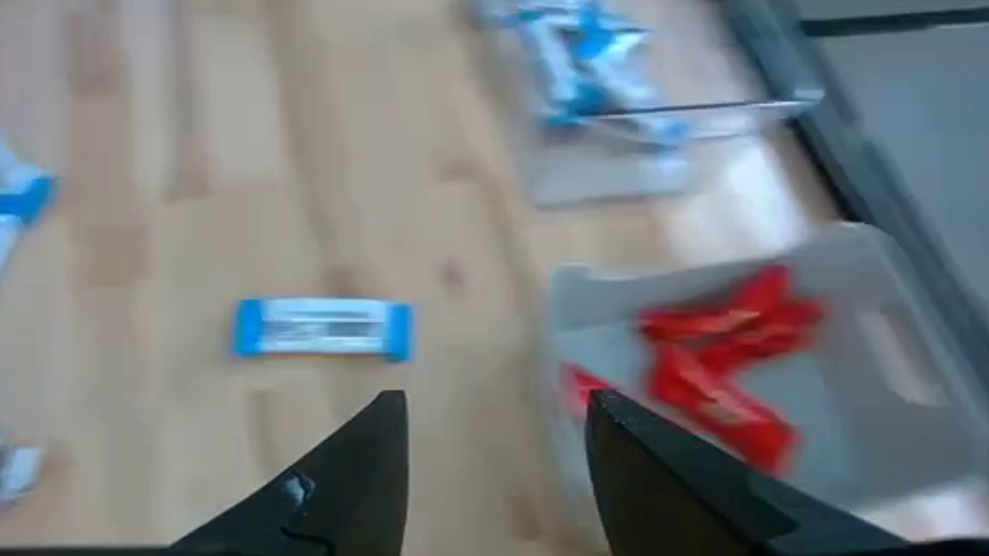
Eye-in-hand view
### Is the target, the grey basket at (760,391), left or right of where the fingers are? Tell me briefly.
Right for the grey basket at (760,391).

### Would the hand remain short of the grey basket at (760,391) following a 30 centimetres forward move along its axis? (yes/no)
no

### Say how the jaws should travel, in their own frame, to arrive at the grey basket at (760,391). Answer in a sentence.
It's 16.8 centimetres right, 11.0 centimetres down and 22.5 centimetres forward in the gripper's frame.

